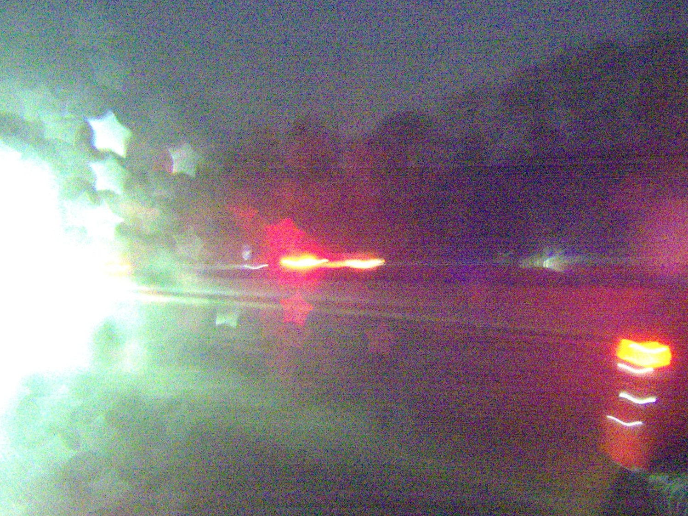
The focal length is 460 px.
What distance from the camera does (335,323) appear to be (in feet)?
37.8

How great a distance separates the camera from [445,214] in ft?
151

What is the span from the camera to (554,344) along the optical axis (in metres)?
9.69

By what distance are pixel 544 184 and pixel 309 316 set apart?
36578 millimetres

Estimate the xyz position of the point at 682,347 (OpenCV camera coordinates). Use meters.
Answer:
(1.67, 0.43, 2.35)

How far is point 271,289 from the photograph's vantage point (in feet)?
50.3

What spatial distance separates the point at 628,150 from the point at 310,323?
46889mm

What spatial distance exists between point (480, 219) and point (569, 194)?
7.42m

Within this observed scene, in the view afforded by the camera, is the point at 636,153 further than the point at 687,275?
Yes

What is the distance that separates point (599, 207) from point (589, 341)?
39.4 metres

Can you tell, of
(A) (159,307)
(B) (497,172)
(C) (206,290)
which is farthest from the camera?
(B) (497,172)

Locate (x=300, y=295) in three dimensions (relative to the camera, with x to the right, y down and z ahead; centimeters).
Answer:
(-137, 115, 1441)

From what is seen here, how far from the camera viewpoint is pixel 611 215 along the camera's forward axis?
119ft

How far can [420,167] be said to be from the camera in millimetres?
57492

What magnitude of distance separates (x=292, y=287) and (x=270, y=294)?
3.76ft

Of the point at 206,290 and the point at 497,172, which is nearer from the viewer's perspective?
the point at 206,290

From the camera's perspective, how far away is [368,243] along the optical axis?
159ft

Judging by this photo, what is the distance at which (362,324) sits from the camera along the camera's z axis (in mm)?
11198

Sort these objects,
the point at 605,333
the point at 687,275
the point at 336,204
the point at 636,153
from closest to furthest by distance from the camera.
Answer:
the point at 687,275 → the point at 605,333 → the point at 636,153 → the point at 336,204

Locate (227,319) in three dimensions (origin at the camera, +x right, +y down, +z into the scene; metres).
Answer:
(-3.23, 1.65, 12.47)

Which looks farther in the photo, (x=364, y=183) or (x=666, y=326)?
(x=364, y=183)

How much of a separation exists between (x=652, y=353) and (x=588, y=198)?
132 feet

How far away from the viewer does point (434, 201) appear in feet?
159
